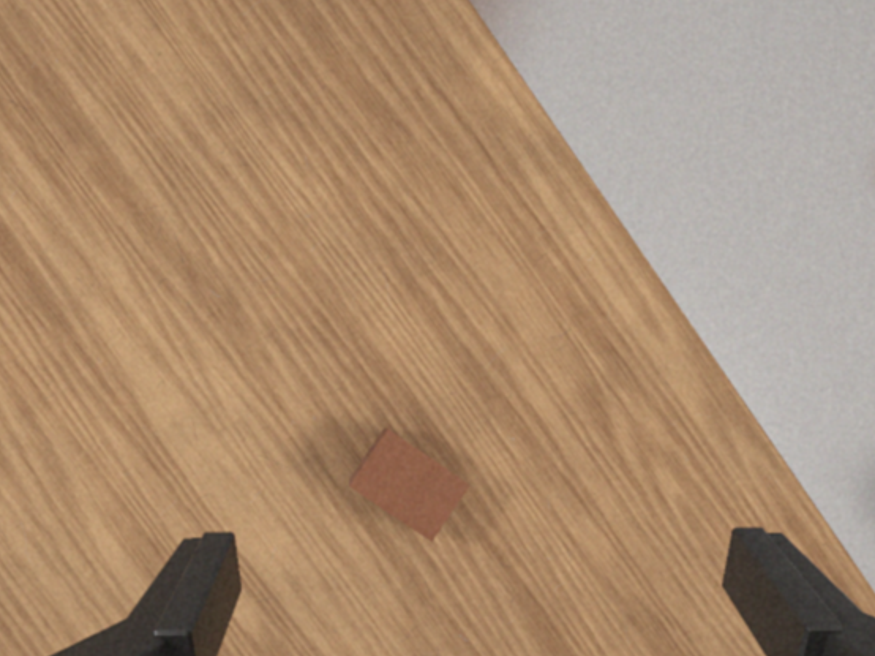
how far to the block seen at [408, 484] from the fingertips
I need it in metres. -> 0.241 m
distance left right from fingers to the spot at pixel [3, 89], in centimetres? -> left 23.6 cm
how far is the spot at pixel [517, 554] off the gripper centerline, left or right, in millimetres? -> right 45 mm
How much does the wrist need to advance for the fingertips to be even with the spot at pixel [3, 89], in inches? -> 12.4 in
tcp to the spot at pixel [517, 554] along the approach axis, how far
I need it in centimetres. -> 23.9 cm
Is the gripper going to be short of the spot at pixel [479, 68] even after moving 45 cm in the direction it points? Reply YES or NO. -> NO
